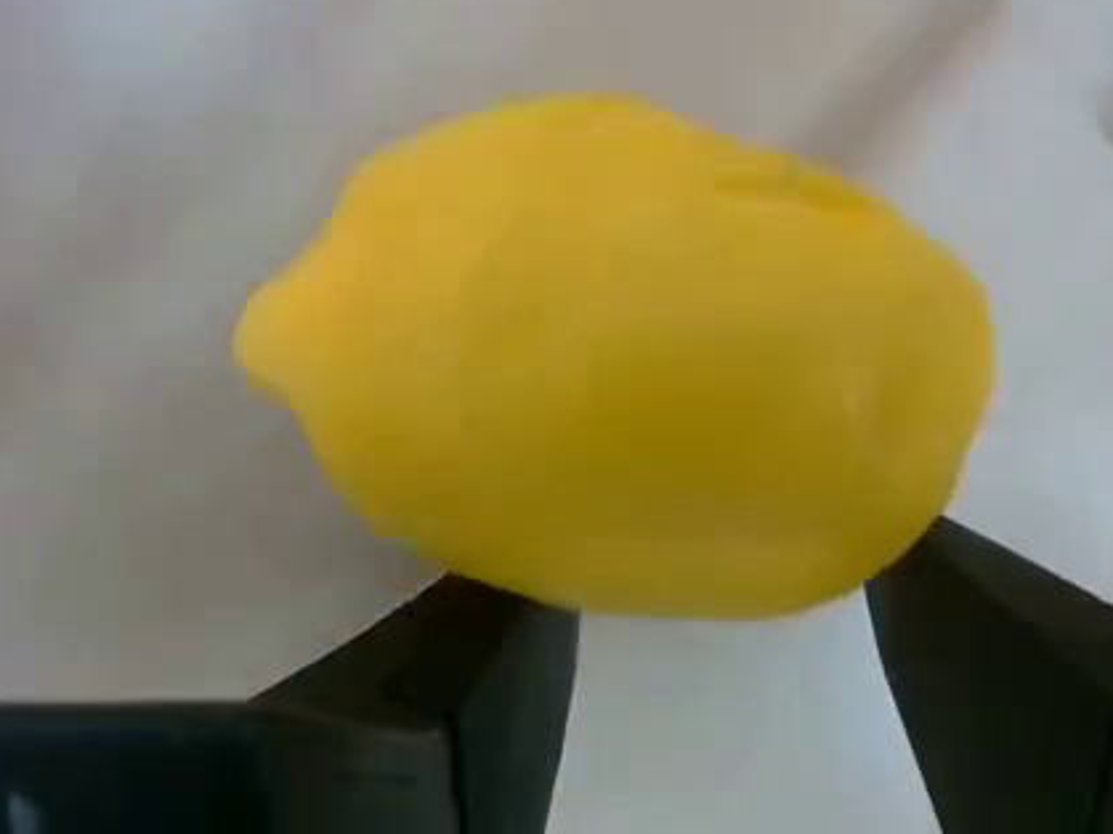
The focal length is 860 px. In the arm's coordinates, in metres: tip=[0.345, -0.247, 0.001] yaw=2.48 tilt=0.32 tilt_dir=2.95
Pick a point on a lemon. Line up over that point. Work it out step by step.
Lemon: at (630, 405)
Where the gripper would land: (717, 536)
Gap right in the picture ≈ -0.017 m
Gap up in the picture ≈ 0.023 m
Picture right, in the arm's axes = (cos(yaw), sin(yaw)) = (cos(2.48), sin(2.48)) = (-0.789, 0.614)
Picture up, in the arm's axes = (-sin(yaw), cos(yaw)) = (-0.614, -0.789)
Move = gap right × picture right + gap up × picture up = -0.017 × (-0.789, 0.614) + 0.023 × (-0.614, -0.789) = (-0.001, -0.029) m
New position = tip + move = (0.345, -0.247) + (-0.001, -0.029) = (0.344, -0.276) m
Distance to move = √((-0.001)² + (-0.029)²) = 0.029 m
Already lined up (within 0.02 m)? 0.029 ≥ 0.02, so no
